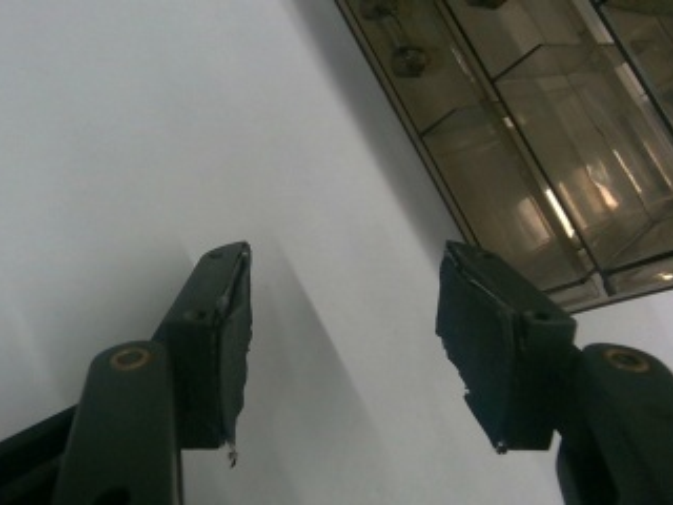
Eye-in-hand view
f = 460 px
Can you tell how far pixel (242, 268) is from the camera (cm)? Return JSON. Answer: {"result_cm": 8.6}
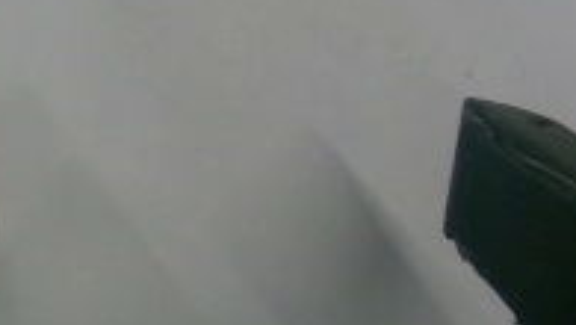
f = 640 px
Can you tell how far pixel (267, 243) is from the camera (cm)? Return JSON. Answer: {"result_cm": 12.3}
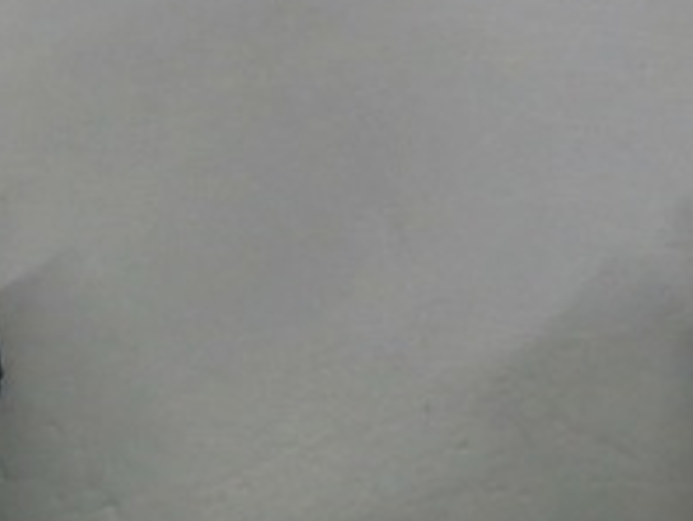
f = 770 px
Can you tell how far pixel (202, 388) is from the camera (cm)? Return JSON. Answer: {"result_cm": 12.5}
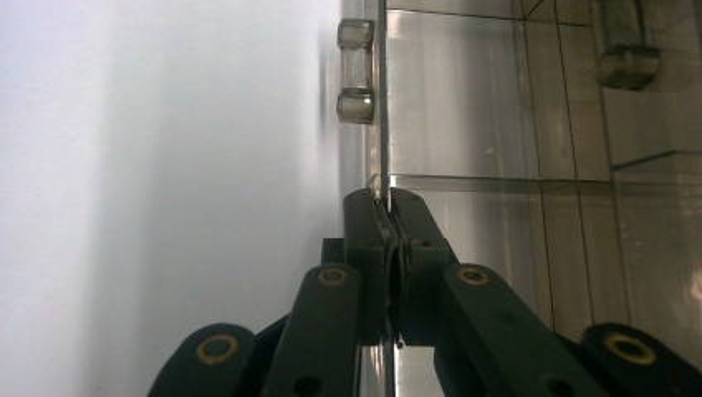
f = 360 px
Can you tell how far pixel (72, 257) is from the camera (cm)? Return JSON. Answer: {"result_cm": 12.0}
